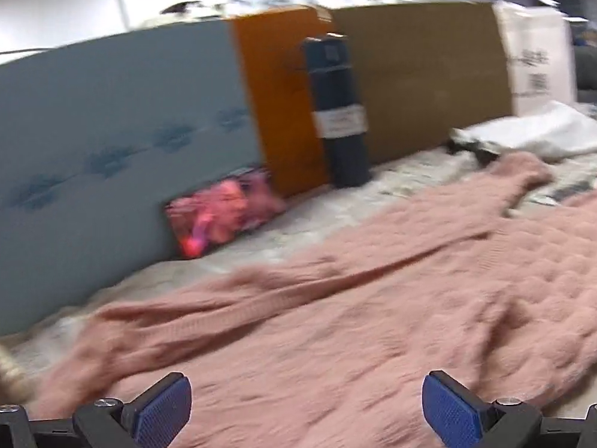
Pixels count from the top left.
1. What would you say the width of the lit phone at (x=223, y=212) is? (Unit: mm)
About 68 millimeters, judging by the image.
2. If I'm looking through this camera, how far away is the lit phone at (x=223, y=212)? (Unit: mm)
Depth: 524 millimeters.
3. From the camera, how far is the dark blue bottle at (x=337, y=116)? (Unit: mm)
Close to 594 millimeters.
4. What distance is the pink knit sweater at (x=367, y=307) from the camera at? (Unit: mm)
Estimated at 286 millimeters.
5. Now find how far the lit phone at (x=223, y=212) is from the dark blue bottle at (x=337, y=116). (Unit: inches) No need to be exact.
It comes to 8 inches.
